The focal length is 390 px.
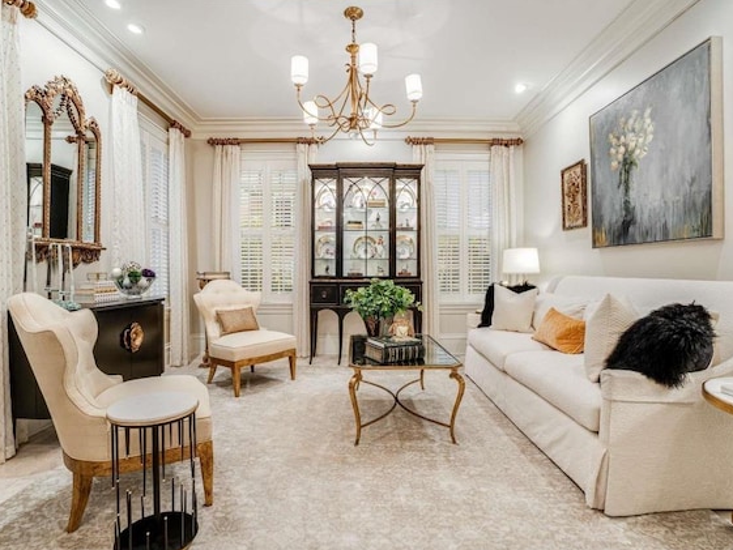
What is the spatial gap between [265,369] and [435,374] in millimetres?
1856

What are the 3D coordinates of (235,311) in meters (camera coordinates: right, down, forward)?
(-1.31, 0.37, 3.91)

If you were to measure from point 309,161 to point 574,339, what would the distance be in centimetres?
364

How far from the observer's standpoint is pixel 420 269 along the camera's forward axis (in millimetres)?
4743

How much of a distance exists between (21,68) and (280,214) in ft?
9.22

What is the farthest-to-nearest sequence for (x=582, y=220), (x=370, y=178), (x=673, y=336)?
(x=370, y=178), (x=582, y=220), (x=673, y=336)

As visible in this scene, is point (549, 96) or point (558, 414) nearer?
point (558, 414)

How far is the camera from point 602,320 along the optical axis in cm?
204

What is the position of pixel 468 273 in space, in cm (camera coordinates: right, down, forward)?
(134, -2, 508)

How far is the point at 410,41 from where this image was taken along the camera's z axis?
3168 millimetres

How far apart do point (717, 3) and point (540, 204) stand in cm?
245

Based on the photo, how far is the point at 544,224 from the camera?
4505 mm

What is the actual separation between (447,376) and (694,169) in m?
2.58

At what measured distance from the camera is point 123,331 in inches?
109

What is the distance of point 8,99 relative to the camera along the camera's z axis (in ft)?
7.74

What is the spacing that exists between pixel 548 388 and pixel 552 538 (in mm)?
860

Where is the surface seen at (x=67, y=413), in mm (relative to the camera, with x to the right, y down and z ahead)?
(-1255, 581, 1643)

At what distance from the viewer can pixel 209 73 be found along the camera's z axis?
375 centimetres

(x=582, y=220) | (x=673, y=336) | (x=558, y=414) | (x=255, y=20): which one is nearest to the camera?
(x=673, y=336)

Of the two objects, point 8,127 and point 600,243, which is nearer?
point 8,127

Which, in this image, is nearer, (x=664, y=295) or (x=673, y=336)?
(x=673, y=336)

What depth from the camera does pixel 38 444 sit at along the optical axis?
8.27 ft

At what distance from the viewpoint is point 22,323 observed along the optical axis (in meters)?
1.62
